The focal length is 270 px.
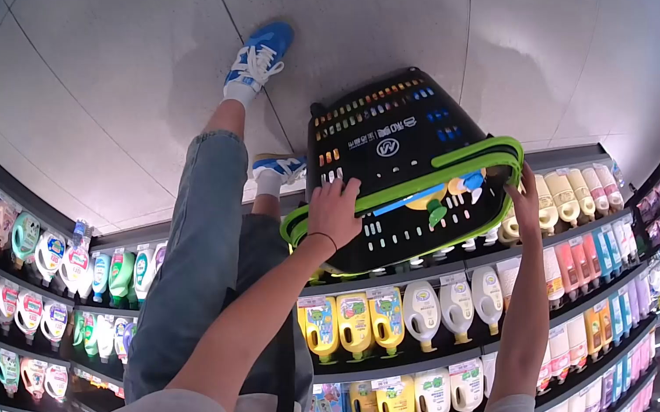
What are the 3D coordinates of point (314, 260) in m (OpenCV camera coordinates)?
(-0.023, 0.083, 0.403)

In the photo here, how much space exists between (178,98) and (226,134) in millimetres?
416

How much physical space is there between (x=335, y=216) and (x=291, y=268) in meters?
0.119

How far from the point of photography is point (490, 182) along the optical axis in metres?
0.601

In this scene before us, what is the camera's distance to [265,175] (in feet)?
2.924

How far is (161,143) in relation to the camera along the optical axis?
817 millimetres

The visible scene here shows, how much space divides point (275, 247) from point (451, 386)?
765 millimetres

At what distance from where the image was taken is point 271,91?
2.369 feet

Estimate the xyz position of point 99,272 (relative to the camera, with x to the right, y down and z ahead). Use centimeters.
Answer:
(-142.2, 40.6, 117.2)

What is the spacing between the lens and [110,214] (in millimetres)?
1111

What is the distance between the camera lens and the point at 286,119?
0.817 meters

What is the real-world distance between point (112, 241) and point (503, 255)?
2.066 metres

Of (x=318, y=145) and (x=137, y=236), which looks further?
(x=137, y=236)

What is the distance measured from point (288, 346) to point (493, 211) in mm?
581

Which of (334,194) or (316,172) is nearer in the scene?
(334,194)

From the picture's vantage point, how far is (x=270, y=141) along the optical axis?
2.880 feet

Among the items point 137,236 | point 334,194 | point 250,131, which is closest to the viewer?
point 334,194

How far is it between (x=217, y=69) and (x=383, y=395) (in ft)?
3.704

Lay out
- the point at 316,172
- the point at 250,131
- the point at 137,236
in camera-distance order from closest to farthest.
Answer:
the point at 316,172 < the point at 250,131 < the point at 137,236

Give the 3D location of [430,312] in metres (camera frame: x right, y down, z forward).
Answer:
(0.353, 0.364, 0.837)

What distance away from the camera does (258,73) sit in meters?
0.565

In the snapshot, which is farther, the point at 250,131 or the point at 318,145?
the point at 250,131

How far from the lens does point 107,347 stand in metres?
0.926
